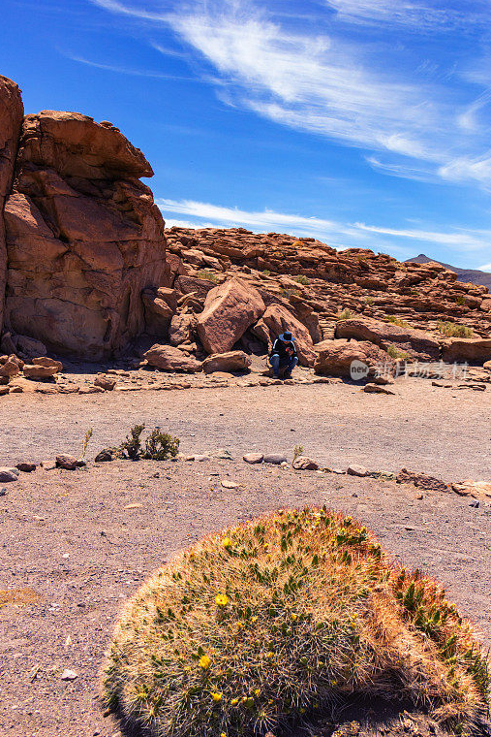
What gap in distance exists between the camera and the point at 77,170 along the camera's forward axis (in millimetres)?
14025

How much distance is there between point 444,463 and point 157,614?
241 inches

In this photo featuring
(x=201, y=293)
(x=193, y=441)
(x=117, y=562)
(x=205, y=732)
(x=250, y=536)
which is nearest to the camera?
(x=205, y=732)

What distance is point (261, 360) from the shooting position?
15.4 meters

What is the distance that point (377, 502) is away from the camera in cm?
524

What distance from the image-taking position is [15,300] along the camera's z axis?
40.8ft

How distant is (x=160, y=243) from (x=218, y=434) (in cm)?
940

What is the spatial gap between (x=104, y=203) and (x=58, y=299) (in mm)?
3349

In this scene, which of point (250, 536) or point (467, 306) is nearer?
point (250, 536)

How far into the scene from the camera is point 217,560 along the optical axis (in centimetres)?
253

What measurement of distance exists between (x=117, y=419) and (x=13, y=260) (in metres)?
6.08

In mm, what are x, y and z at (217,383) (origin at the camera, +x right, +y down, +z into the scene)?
(-729, 390, 12678)

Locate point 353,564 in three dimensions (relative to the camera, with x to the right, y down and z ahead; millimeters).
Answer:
(563, 1017, 2532)

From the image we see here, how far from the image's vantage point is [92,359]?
1358 cm

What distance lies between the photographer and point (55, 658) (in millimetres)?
2696

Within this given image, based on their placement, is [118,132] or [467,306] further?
[467,306]

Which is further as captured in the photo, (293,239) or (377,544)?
(293,239)

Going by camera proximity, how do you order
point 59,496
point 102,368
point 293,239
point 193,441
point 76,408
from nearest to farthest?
1. point 59,496
2. point 193,441
3. point 76,408
4. point 102,368
5. point 293,239

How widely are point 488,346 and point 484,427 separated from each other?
1015 centimetres

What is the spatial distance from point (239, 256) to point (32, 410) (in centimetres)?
2209

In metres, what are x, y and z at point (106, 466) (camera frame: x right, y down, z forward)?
(-1.69, 1.19, 5.90)

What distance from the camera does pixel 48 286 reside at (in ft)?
42.2

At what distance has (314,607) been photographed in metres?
2.26
